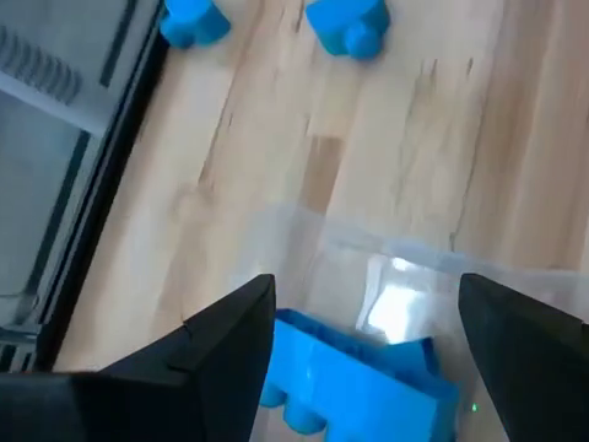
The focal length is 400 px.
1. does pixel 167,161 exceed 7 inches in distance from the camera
Yes
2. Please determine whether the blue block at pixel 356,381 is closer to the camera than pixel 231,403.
No
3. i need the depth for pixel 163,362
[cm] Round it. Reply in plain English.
Seen from the camera, pixel 163,362 lies at a depth of 6 centimeters.
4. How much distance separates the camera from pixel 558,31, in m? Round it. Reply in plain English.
Pixel 558,31 appears at a camera distance of 0.27 meters.
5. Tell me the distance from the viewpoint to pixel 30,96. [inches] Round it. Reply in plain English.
The camera is separated from pixel 30,96 by 49 inches.
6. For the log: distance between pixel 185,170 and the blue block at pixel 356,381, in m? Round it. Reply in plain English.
The straight-line distance between pixel 185,170 and the blue block at pixel 356,381 is 0.26 meters.
